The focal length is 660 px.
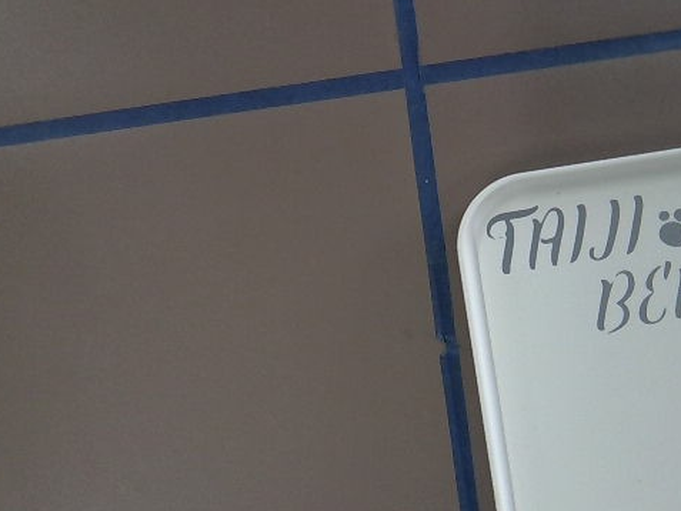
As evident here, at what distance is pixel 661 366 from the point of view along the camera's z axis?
1.090 ft

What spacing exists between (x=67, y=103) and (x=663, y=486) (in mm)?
360

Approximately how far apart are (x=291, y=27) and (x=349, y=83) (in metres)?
0.040

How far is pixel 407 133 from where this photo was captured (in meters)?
0.335

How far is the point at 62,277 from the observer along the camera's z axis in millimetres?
344

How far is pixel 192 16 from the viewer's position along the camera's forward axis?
0.337 m

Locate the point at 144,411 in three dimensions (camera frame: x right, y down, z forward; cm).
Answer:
(-10.2, 8.1, 34.4)

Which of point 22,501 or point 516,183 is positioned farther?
point 22,501

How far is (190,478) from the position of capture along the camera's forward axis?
1.130ft

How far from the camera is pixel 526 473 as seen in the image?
33.5 centimetres

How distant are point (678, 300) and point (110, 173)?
294 millimetres

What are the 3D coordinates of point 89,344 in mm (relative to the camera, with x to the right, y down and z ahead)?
(-130, 46, 344)

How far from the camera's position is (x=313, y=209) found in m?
0.338

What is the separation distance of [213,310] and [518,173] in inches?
6.61

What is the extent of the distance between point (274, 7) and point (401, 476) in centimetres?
24.6

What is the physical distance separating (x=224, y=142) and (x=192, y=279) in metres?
0.072

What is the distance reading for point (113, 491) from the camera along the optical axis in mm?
346

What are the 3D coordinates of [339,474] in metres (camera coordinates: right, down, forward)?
(-0.001, 0.114, 0.341)

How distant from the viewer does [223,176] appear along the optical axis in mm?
339
